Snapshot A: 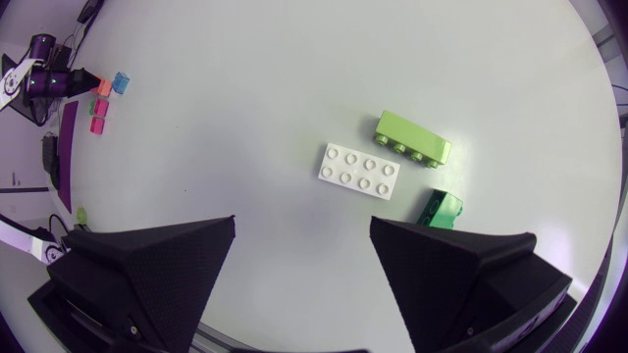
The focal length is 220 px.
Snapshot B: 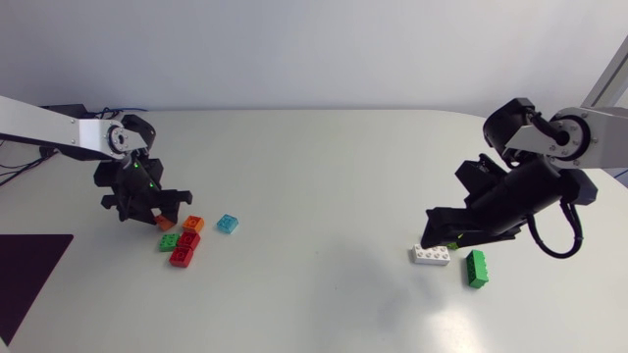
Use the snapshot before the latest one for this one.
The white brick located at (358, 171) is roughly 30 mm across.
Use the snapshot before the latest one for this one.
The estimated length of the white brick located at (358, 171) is 63 mm.
